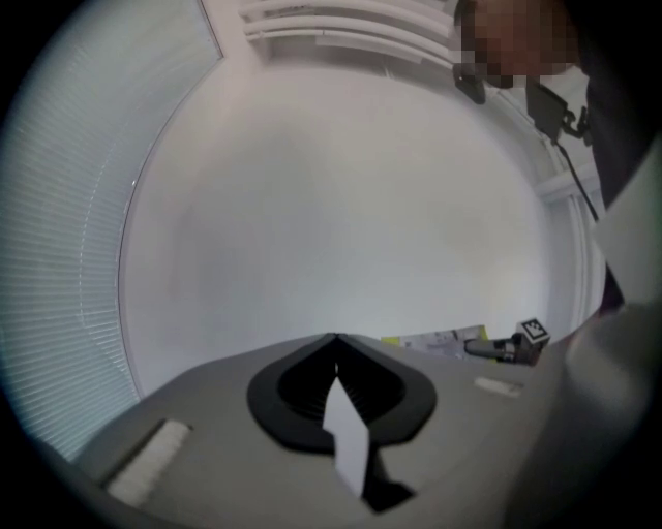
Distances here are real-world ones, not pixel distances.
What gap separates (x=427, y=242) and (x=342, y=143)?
67.1cm

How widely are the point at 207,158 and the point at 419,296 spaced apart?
53.45 inches

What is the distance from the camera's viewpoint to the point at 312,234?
27.57 inches

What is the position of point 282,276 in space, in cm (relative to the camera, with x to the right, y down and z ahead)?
(-21.4, 6.0, 68.3)

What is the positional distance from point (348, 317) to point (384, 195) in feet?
1.992

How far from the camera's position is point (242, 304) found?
0.673m

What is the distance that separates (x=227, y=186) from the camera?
0.646 metres

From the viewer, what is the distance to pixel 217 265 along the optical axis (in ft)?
2.180

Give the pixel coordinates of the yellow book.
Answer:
[435, 338]

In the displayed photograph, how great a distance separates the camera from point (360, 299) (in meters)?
0.699

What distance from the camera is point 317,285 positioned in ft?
2.267

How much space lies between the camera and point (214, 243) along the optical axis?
0.655m

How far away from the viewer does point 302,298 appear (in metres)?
0.686

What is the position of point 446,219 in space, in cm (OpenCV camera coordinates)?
(63.2, -23.9, 72.5)

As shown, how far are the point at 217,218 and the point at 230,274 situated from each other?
28.2 centimetres
